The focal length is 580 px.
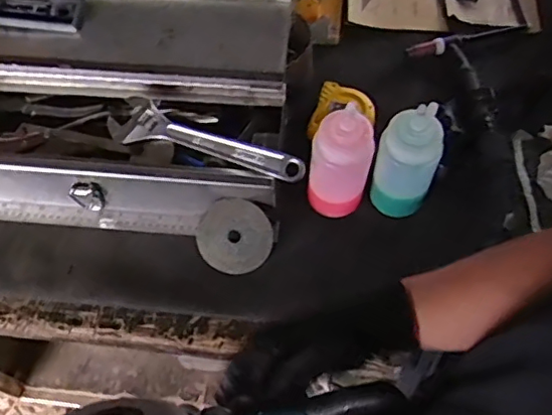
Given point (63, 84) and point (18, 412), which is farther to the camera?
point (18, 412)

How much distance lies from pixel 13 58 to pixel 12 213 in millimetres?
196

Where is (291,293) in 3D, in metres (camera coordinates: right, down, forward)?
(0.017, 0.098, 0.660)

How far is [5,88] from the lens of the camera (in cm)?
74.4

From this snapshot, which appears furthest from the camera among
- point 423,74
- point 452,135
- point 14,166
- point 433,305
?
point 423,74

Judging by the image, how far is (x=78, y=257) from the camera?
2.319ft

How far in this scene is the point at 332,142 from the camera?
0.60 m

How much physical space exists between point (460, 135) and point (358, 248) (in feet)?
0.64

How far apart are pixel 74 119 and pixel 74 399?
2.724 ft

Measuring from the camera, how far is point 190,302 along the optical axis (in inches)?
26.53

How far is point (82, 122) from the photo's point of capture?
0.71 meters

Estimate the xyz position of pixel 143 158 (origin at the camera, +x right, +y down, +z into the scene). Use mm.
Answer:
(-161, -59, 704)

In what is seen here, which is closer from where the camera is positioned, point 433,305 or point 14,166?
point 433,305

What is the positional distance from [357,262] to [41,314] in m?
0.38

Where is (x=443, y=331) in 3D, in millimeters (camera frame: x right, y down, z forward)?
(143, 106, 491)

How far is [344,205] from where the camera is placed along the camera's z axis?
0.70 m

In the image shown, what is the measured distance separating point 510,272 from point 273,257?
11.12 inches

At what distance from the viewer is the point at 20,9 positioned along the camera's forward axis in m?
0.73

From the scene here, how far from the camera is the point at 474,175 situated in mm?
715

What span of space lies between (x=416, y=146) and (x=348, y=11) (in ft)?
1.18

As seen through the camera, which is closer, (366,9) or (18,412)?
(366,9)

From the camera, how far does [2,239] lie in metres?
0.73

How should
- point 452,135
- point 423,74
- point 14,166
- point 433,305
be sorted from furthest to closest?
1. point 423,74
2. point 452,135
3. point 14,166
4. point 433,305
